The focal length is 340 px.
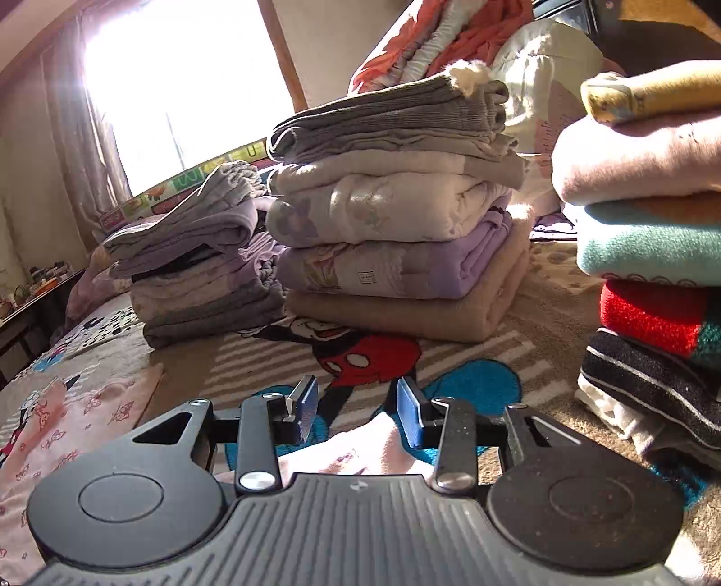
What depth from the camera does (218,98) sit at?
1.418m

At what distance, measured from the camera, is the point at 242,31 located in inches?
50.54

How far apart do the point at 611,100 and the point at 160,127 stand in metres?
1.970

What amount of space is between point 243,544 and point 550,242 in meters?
0.443

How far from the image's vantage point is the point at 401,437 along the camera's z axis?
0.591 ft

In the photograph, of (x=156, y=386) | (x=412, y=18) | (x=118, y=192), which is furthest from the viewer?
(x=118, y=192)

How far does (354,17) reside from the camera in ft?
4.351

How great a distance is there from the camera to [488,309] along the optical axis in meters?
0.246

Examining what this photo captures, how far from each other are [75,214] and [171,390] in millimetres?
1992

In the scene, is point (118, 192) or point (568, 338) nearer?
point (568, 338)

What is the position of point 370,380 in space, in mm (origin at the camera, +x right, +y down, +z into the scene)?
(11, 59, 253)

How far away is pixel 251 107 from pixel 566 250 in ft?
5.504

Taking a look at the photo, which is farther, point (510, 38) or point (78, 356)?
point (78, 356)

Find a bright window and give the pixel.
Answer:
[180, 81]

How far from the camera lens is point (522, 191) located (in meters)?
0.410

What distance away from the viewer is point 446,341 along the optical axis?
26.7cm

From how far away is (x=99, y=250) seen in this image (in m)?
1.244

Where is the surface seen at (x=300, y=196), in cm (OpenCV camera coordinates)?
(-5.3, -10.2, 30.6)
